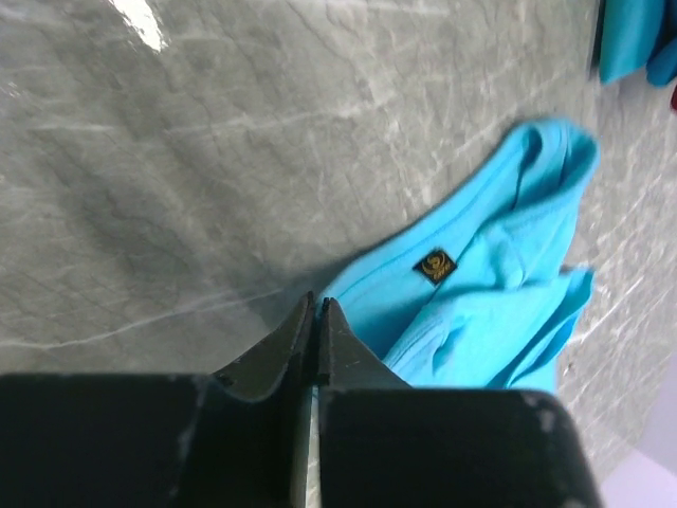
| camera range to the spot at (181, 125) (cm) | 12.8 |
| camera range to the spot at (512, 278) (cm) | 24.2 |
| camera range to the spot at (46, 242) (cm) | 12.1 |
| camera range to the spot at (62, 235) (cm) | 12.3 |
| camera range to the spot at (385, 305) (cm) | 20.8 |
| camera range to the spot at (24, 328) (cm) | 12.8 |
